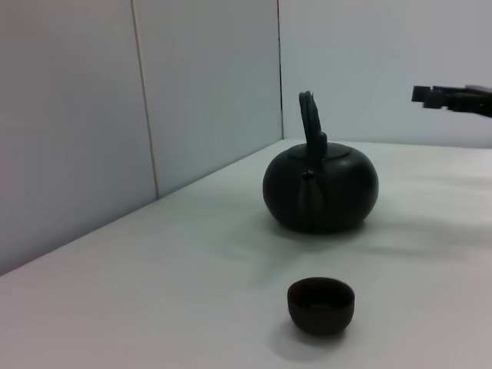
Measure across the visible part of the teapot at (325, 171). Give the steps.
Real span ≈ 12.2 cm
Edge pixels: (280, 152), (377, 194)
Apparent span = √((377 - 280)² + (194 - 152)²) = 106 px
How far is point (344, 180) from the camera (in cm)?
50.5
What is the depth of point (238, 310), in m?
0.401
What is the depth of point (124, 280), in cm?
47.0
